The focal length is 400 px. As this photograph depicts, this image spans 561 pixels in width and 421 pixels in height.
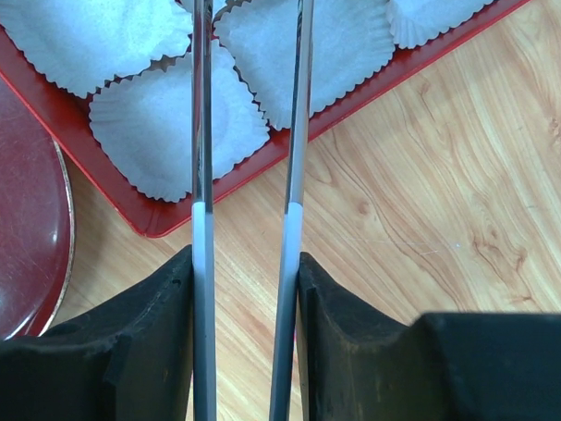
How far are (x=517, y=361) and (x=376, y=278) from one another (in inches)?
10.55

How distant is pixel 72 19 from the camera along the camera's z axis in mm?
195

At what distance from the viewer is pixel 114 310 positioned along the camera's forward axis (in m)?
0.087

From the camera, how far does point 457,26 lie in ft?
0.680

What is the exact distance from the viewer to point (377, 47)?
21.5 cm

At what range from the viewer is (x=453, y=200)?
28.0 centimetres

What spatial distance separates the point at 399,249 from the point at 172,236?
159 mm

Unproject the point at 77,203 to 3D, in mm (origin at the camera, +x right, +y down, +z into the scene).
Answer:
(-123, -4, 234)

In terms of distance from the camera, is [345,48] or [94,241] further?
[94,241]

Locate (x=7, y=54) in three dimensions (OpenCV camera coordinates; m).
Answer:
(-0.118, -0.068, 0.165)

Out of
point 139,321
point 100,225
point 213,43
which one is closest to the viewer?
point 139,321

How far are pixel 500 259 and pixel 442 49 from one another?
18.4 cm

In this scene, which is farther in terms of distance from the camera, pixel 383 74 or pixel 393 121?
pixel 393 121

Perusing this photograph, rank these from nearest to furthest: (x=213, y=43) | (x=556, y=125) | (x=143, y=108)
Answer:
(x=213, y=43), (x=143, y=108), (x=556, y=125)

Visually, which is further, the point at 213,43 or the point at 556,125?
the point at 556,125

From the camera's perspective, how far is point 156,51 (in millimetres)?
196

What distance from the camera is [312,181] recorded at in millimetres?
256

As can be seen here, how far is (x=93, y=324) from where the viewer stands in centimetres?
7.8

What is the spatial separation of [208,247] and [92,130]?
12.5 centimetres

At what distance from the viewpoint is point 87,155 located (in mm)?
180

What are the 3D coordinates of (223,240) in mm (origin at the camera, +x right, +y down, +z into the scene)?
(-38, 19, 260)

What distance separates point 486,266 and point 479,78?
0.141 metres

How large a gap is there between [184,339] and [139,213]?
0.338 ft
